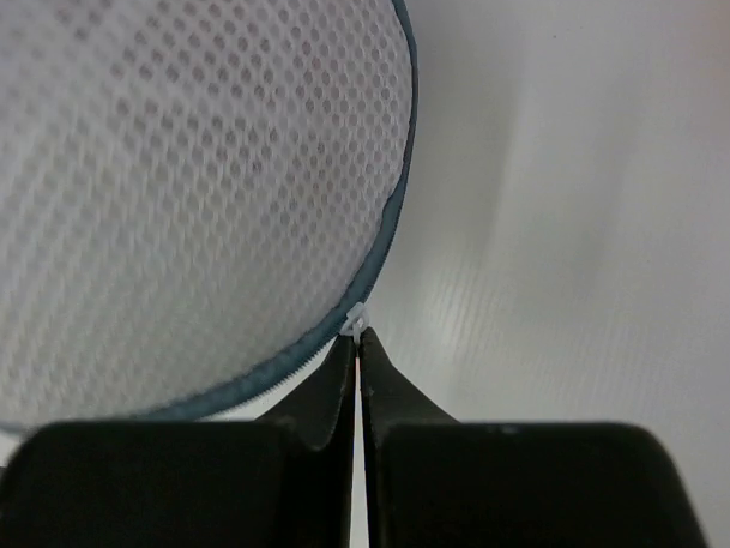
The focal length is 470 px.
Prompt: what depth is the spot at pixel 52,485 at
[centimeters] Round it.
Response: About 3 centimeters.

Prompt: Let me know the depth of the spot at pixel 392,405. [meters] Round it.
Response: About 0.09 meters.

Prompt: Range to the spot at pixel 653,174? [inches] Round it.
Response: About 10 inches.

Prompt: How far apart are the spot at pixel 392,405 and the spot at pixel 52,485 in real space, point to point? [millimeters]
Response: About 60 millimeters.

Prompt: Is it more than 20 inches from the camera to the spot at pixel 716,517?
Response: No.

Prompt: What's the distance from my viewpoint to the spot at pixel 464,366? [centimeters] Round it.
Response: About 26 centimeters.

